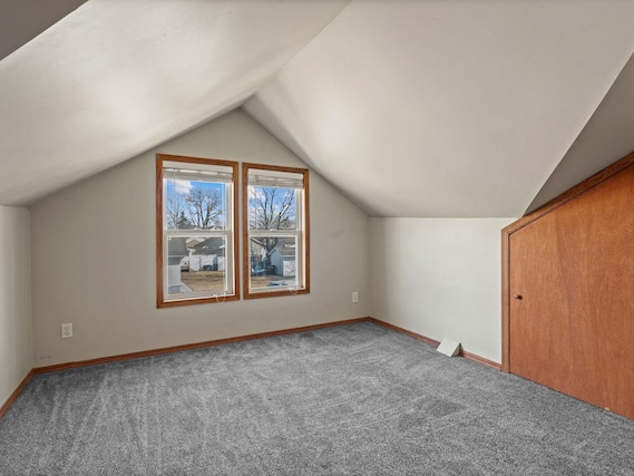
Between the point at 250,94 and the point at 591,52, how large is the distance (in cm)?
249

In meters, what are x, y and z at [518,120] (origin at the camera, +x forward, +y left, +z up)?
(2.13, -1.14, 0.67)

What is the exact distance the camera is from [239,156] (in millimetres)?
3911

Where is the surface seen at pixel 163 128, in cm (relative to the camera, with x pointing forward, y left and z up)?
(268, 112, 80)

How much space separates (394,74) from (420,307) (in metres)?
2.57

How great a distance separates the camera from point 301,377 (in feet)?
9.87

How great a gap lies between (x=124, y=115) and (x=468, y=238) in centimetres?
298

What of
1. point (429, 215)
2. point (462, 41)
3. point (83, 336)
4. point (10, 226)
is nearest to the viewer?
point (462, 41)

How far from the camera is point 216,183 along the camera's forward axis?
3885mm

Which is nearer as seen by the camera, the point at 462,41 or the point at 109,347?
the point at 462,41

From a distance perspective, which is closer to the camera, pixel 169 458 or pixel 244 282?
pixel 169 458

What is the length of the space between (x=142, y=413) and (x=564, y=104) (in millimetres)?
3055

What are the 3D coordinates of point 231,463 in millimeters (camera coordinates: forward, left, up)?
(1921, 448, -1173)

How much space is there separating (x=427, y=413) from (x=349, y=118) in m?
2.19

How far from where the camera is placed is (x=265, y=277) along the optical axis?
425cm

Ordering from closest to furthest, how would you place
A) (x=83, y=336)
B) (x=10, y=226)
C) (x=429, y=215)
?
(x=10, y=226) → (x=83, y=336) → (x=429, y=215)

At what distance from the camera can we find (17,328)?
2.68 m

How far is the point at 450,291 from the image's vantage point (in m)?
3.69

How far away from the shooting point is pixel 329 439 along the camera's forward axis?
214 cm

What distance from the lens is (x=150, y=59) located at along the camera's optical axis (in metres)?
1.40

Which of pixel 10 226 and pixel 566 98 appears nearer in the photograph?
pixel 566 98

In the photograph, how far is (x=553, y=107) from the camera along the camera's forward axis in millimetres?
1953

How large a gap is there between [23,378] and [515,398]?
12.0ft
